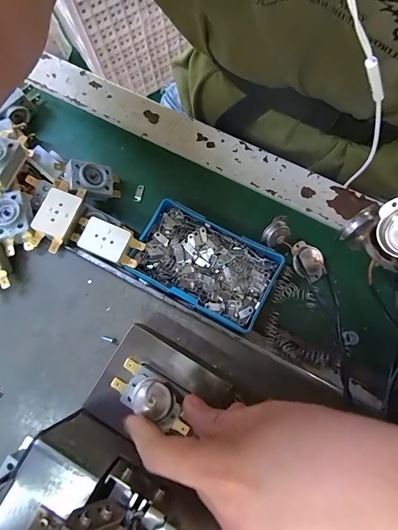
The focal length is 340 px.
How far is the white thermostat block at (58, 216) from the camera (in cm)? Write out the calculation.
Endpoints: (84, 190), (49, 252)
Actual size ≈ 5.7 cm
Size in the image = sqrt((84 - 49)^2 + (252 - 190)^2) = 71 px
Distance from the camera = focal length * actual size / size in the image = 340 * 5.7 / 71 = 27.3 cm
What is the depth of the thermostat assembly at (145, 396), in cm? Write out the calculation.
Endpoints: (112, 379), (190, 432)
Actual size ≈ 6.1 cm
Size in the image = sqrt((190 - 112)^2 + (432 - 379)^2) = 94 px
Distance from the camera = focal length * actual size / size in the image = 340 * 6.1 / 94 = 22.1 cm
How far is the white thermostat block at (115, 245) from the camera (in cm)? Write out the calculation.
Endpoints: (84, 227), (142, 251)
Actual size ≈ 5.1 cm
Size in the image = sqrt((142 - 84)^2 + (251 - 227)^2) = 63 px
Distance from the camera = focal length * actual size / size in the image = 340 * 5.1 / 63 = 27.5 cm
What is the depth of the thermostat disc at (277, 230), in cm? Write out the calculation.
Endpoints: (275, 217), (275, 248)
Actual size ≈ 2.6 cm
Size in the image = 248 - 217 = 31 px
Distance from the camera = focal length * actual size / size in the image = 340 * 2.6 / 31 = 28.5 cm
